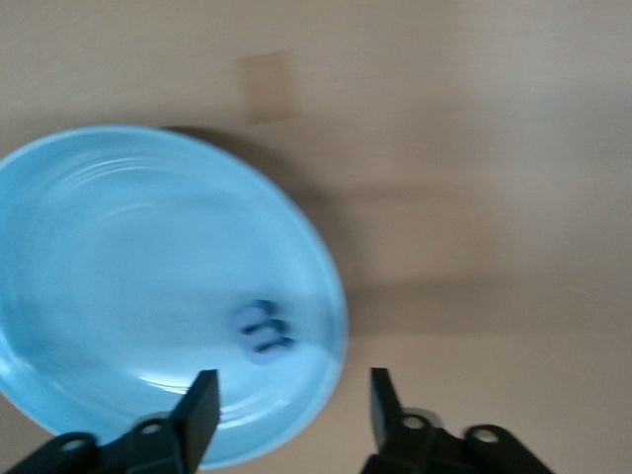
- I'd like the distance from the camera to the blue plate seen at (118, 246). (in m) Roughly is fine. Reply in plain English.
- Depth: 0.20 metres.
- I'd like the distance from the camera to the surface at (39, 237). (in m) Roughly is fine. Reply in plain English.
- Depth: 0.19 metres.
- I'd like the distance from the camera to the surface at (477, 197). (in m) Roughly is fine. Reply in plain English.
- Depth: 0.19 metres.
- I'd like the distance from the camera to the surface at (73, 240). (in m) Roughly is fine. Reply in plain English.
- Depth: 0.20 metres.
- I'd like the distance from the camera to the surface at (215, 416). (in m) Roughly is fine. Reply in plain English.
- Depth: 0.15 metres.
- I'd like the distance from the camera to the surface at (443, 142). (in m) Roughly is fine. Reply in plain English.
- Depth: 0.18 metres.
